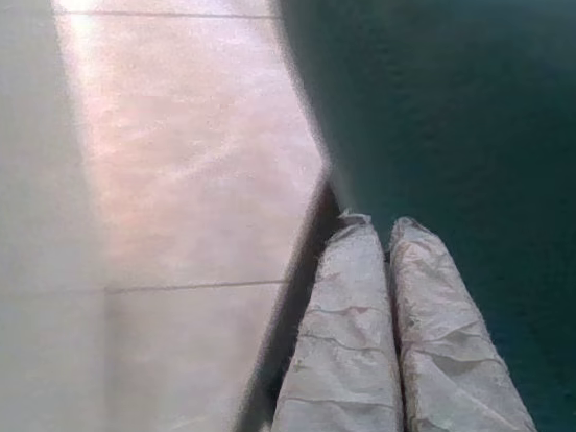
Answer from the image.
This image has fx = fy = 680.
- Using depth, how far is the surface at <167, 146> from the surface at <89, 101>? A rough figure will do.
- 15 centimetres
- Using depth, how far is the surface at <202, 236> from the surface at <132, 330>? A rough figure will do.
- 17 centimetres
- Using depth, how far is the surface at <223, 150> from the surface at <124, 187>? A rough figure will do.
- 16 centimetres
- From the camera, how far is the surface at <89, 101>? A rough figure will do.
- 108 centimetres
